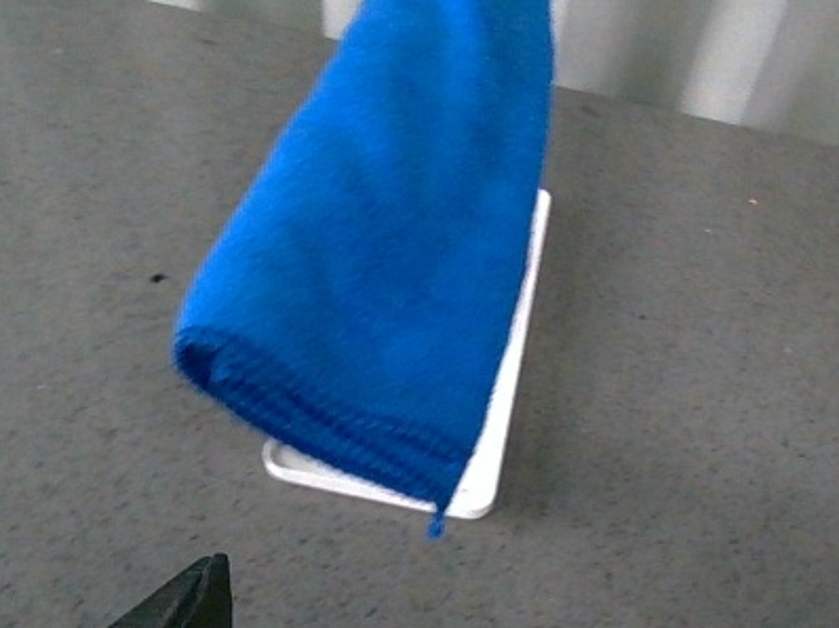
How much lateral travel brings the tool tip in line with the blue towel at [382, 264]? Answer: left: 4.5 centimetres
How far must I push the gripper forward so the fingertips line up with the blue towel? Answer: 18.8 centimetres
